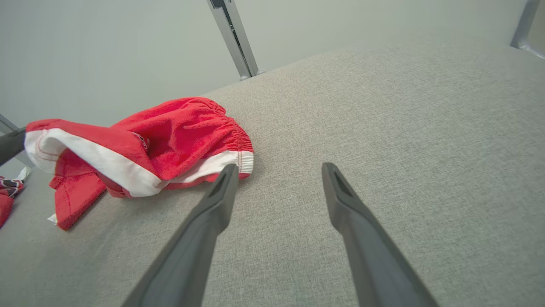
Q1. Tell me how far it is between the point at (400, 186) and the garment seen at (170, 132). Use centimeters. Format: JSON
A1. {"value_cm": 23.2}

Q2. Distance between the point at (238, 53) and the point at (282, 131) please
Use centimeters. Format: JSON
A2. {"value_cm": 59.6}

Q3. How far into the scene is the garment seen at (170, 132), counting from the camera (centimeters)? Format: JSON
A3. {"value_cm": 22.6}

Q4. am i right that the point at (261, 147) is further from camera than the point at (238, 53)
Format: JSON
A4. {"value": false}

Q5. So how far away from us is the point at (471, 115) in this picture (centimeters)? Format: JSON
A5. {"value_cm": 20.6}

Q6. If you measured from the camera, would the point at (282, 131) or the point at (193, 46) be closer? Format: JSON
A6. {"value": "point at (282, 131)"}

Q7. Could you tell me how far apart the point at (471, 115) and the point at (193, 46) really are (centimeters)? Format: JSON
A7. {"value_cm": 77.3}

